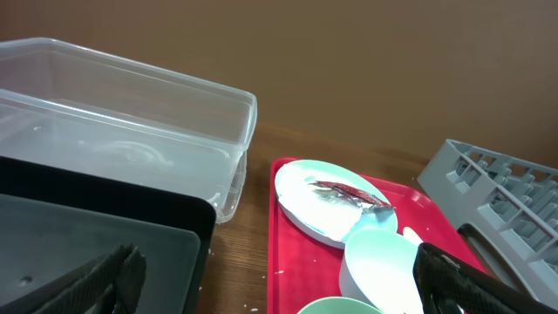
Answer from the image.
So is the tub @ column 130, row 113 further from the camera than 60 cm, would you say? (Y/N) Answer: N
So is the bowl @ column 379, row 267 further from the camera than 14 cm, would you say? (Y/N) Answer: Y
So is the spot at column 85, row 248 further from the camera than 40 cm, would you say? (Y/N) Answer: N
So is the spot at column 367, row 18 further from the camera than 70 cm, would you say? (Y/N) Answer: N
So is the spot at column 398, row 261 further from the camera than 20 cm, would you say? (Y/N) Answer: Y
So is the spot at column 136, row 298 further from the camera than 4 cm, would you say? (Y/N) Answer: Y
